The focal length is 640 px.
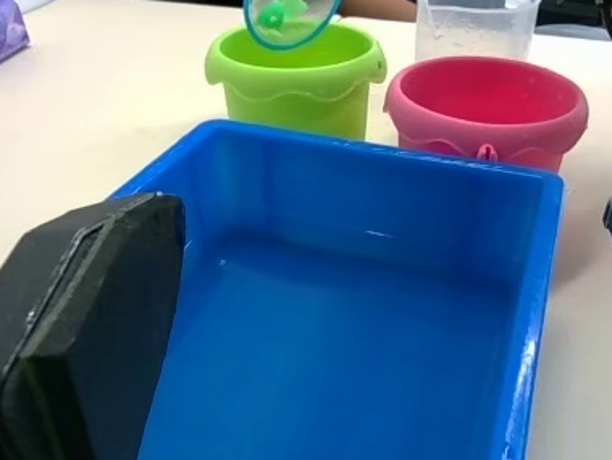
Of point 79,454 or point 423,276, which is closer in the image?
point 79,454

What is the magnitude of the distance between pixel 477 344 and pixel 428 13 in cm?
22.3

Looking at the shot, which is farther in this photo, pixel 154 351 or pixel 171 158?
pixel 171 158

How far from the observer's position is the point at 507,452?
17.2 cm

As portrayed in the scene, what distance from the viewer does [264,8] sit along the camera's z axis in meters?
0.399

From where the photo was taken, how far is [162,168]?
302 mm

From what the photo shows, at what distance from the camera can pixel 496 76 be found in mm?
370

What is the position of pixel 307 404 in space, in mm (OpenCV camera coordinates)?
(1, 73, 266)

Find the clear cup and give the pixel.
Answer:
[477,18]

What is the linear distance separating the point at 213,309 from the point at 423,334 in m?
0.108

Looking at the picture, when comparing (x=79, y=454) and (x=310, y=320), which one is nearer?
(x=79, y=454)

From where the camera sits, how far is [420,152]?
1.025 feet

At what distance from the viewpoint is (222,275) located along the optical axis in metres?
0.352

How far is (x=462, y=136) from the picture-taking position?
1.027ft

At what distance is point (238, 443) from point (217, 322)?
0.080 m

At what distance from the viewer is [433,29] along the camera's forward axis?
0.411 metres

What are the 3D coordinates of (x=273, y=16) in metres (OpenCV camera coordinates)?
(-0.019, -0.132, 0.399)
